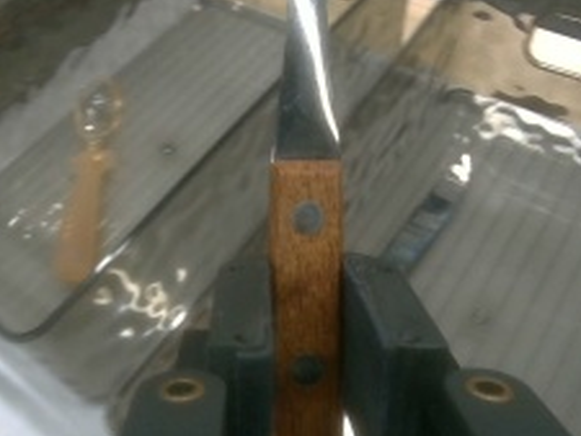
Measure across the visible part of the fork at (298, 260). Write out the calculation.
True span ≈ 1.1 cm
Edge pixels: (269, 260), (341, 260)
Apparent span = 341 − 269 = 72 px
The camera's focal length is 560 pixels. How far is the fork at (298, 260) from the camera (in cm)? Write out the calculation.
Depth = focal length × true span ÷ apparent span = 560 × 1.1 ÷ 72 = 8.6 cm
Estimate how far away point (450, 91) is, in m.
0.316
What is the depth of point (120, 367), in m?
0.233
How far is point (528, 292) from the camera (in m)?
0.250
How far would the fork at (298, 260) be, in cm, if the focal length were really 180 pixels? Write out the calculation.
Depth = focal length × true span ÷ apparent span = 180 × 1.1 ÷ 72 = 2.8 cm
